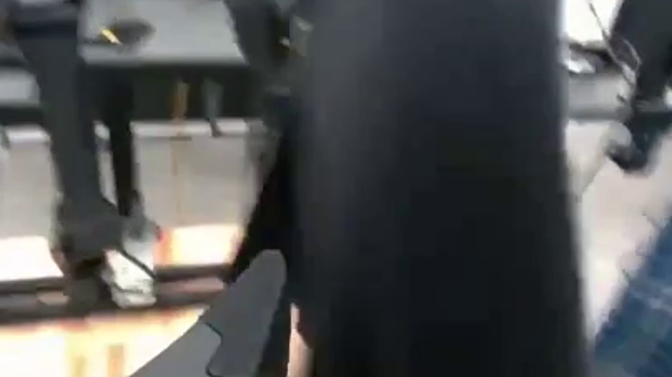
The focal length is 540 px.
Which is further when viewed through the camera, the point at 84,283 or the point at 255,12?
the point at 84,283

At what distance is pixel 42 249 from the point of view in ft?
2.55

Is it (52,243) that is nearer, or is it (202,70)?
(52,243)

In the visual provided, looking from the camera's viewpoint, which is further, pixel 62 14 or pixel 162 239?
pixel 162 239

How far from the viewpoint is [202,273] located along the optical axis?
776mm

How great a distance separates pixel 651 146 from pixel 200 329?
1.00 meters

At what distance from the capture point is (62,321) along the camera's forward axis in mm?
672

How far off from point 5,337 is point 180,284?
0.23m

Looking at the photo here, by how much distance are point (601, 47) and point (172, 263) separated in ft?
2.79

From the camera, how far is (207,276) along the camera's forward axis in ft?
2.54

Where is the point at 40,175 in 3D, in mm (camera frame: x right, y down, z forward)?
(-1310, -59, 2239)

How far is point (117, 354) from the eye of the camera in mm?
641

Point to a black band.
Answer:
(434, 200)

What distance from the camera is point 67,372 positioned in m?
0.61

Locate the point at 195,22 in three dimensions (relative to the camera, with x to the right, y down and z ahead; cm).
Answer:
(-30.3, -35.8, 112.1)

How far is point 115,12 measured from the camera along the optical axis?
44.50 inches

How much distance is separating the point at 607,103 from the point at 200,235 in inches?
26.94

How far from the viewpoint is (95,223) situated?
64.4 cm
